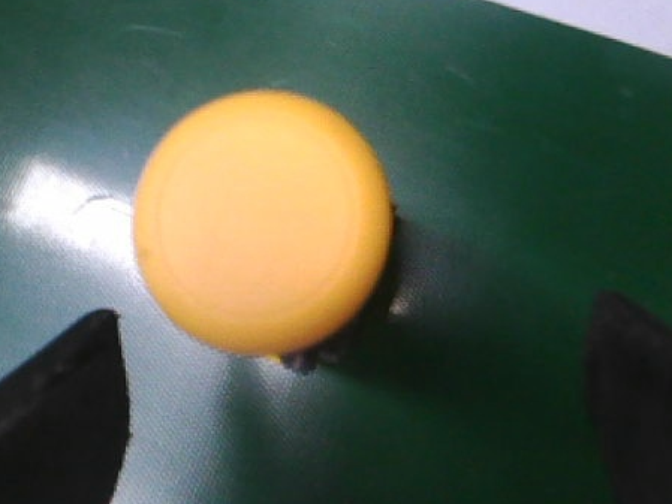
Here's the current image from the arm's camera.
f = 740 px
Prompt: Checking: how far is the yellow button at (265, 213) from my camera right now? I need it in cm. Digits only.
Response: 10.9

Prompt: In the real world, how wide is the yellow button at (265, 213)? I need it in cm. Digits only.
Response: 3.9

